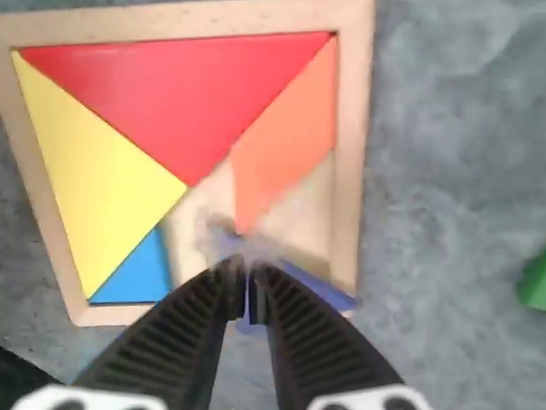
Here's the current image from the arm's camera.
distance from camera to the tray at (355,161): 15.6 centimeters
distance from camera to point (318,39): 13.4 centimeters
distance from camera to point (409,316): 19.2 centimeters
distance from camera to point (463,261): 17.8 centimeters
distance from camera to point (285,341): 9.5 centimeters
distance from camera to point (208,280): 11.5 centimeters
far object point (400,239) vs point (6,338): point (6,338)
